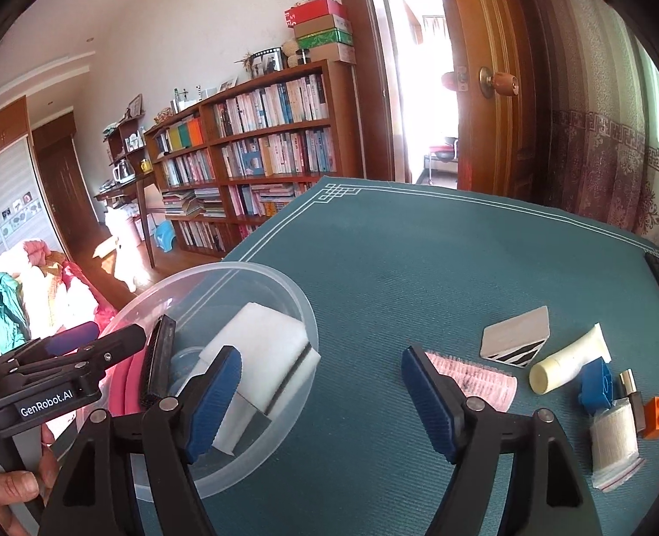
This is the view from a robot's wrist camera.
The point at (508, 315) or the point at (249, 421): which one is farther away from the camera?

The point at (508, 315).

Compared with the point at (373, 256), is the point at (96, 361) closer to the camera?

yes

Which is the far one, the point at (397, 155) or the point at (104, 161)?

It's the point at (104, 161).

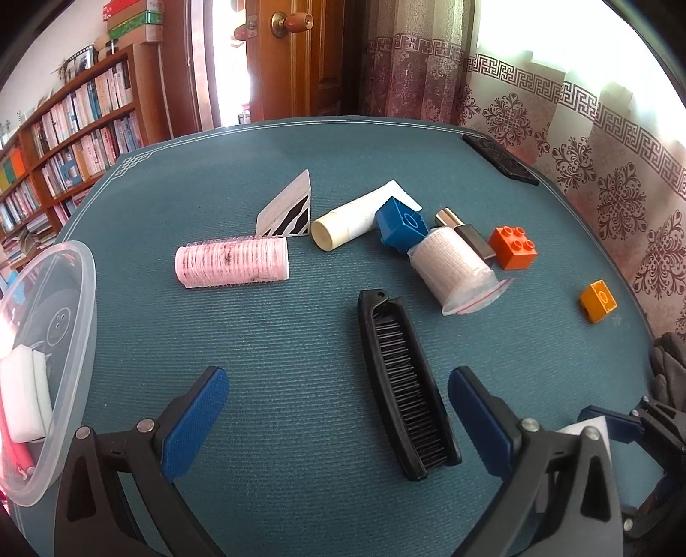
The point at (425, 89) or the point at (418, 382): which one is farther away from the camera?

The point at (425, 89).

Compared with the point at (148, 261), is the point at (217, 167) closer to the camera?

no

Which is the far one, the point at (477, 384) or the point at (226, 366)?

It's the point at (226, 366).

